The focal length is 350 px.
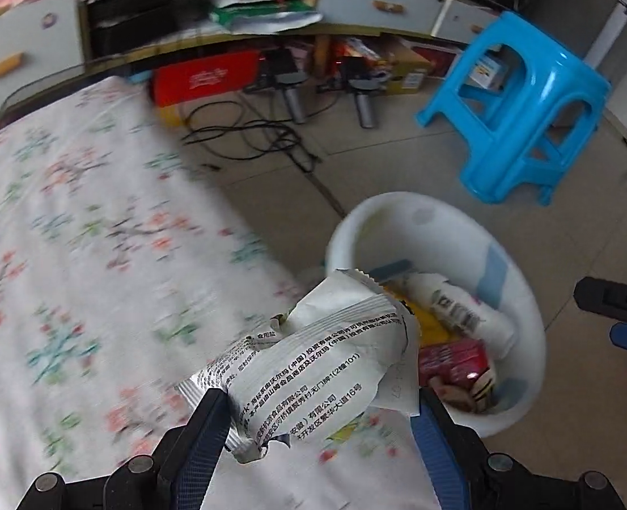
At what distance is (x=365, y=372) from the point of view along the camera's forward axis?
8.9cm

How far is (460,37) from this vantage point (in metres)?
0.97

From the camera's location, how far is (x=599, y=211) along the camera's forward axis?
3.313 feet

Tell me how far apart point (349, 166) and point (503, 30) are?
1.735 feet

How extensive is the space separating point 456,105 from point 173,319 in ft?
2.85

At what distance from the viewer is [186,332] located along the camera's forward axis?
0.513 ft

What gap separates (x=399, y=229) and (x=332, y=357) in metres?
0.19

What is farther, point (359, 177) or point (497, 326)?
point (359, 177)

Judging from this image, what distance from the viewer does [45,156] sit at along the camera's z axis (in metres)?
0.20

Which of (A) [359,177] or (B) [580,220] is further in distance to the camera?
(B) [580,220]

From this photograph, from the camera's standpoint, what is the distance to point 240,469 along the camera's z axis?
0.12m

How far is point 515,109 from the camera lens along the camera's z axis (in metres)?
0.64

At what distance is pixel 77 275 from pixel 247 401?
0.429ft

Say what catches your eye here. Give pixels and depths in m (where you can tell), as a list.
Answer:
- floral tablecloth (22, 292)
- white bin (515, 298): 0.252 m
- crumpled white wrapper (328, 360): 0.093 m

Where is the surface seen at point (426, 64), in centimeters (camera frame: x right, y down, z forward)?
(35.0, -62.2, 95.6)

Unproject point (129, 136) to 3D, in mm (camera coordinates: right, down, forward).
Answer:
(-139, -94, 228)

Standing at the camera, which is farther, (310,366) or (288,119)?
(288,119)

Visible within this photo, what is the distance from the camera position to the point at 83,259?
16.6 centimetres
